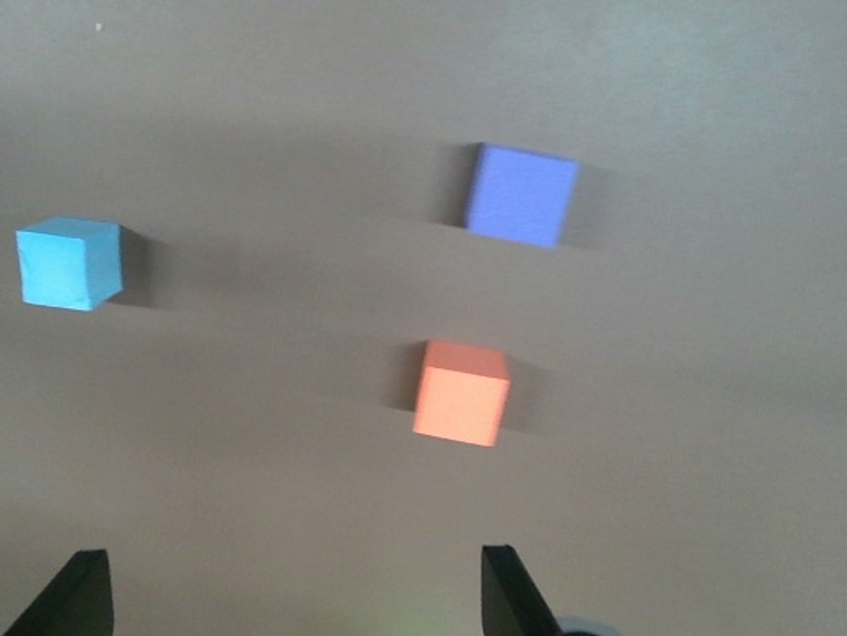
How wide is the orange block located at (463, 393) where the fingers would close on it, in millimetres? That'd be about 69 millimetres.
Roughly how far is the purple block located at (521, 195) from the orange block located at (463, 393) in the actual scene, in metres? Looks like 0.158 metres.
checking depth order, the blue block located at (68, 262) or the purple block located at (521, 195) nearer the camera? Looks like the purple block.
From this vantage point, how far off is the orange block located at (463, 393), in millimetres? 492 millimetres, roughly.
